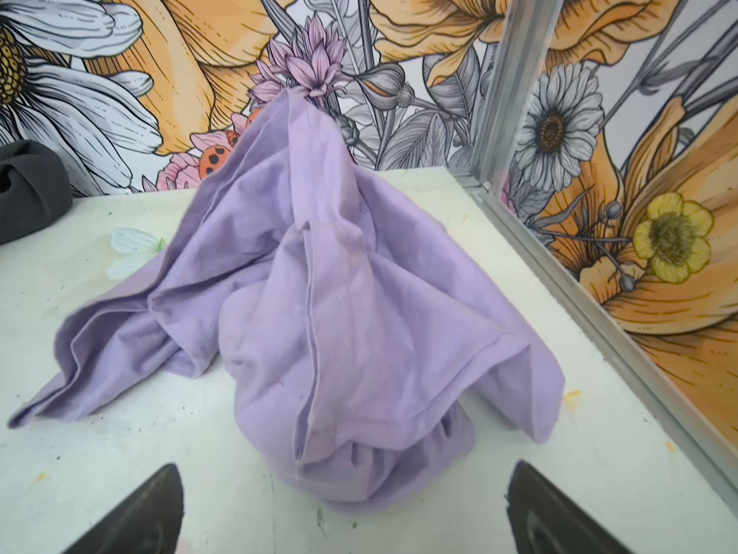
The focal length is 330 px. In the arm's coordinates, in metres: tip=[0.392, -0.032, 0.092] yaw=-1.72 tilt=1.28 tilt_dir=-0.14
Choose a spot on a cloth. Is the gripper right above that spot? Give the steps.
Cloth: pixel (331, 313)
Going straight down, the gripper lands at: (345, 553)
Gap right in the picture ≈ -0.005 m
Gap up in the picture ≈ 0.064 m
Picture right, in the arm's axes = (cos(yaw), sin(yaw)) = (cos(-1.72), sin(-1.72)) = (-0.149, -0.989)
Picture up, in the arm's axes = (-sin(yaw), cos(yaw)) = (0.989, -0.149)
Move = gap right × picture right + gap up × picture up = -0.005 × (-0.149, -0.989) + 0.064 × (0.989, -0.149) = (0.064, -0.005) m
Target = tip + move = (0.392, -0.032) + (0.064, -0.005) = (0.456, -0.037) m
Distance to move = √(0.064² + (-0.005)²) = 0.064 m
Lined up (within 0.02 m)? 0.064 ≥ 0.02, so no
